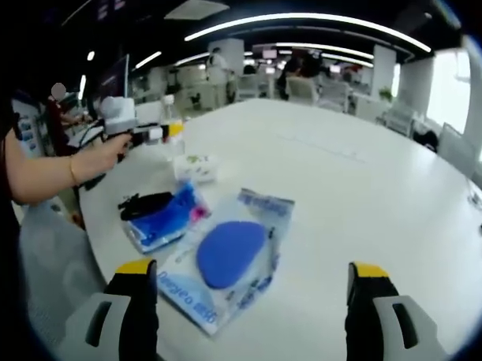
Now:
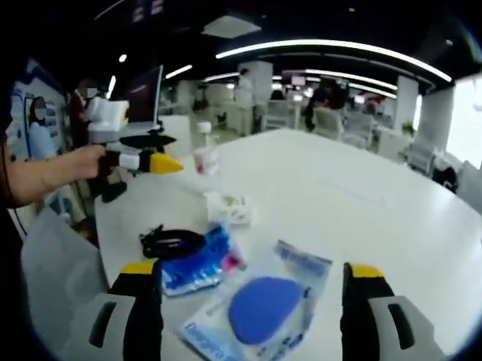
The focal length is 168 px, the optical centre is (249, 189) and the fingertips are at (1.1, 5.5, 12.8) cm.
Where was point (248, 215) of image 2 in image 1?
[213, 171]
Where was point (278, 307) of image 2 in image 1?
[243, 249]
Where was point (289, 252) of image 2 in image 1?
[252, 197]
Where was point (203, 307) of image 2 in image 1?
[173, 254]
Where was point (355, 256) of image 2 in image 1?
[325, 205]
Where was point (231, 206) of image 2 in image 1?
[195, 163]
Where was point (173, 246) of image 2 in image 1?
[145, 206]
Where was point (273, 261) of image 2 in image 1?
[237, 207]
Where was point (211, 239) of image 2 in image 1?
[177, 193]
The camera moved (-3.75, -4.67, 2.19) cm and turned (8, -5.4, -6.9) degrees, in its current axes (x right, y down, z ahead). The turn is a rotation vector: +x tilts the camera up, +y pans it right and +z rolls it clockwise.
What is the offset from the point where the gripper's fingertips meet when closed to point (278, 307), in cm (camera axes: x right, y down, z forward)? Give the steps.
Match in image 1: (243, 249)
Lens distortion: too large to triangulate
Depth by eye ≈ 17.6 cm
Right of the camera ≈ 3.7 cm
Down from the camera ≈ 15.2 cm
From the fingertips = (right, down, depth) − fingertips = (3.7, 15.2, 17.6) − (1.1, 5.5, 12.8) = (2.6, 9.7, 4.8) cm
Between the fingers? no
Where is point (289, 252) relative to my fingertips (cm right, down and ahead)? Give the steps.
Match in image 1: (252, 197)
Lens distortion: too large to triangulate
Depth by eye ≈ 24.9 cm
Right of the camera ≈ 6.4 cm
Down from the camera ≈ 10.1 cm
From the fingertips = (right, down, depth) − fingertips = (6.4, 10.1, 24.9) − (1.1, 5.5, 12.8) = (5.3, 4.6, 12.1) cm
Between the fingers? no
